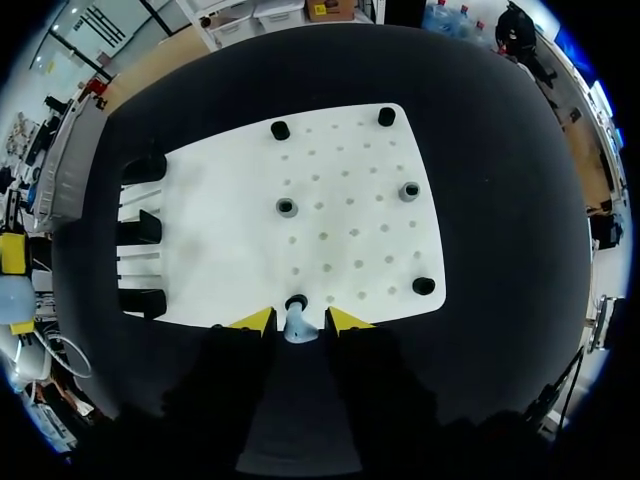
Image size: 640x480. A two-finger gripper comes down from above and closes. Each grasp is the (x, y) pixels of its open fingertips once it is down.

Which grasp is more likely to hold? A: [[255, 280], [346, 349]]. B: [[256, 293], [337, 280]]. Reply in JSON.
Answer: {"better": "A", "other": "slips"}

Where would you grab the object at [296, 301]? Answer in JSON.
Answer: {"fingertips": [[275, 324], [331, 299]]}

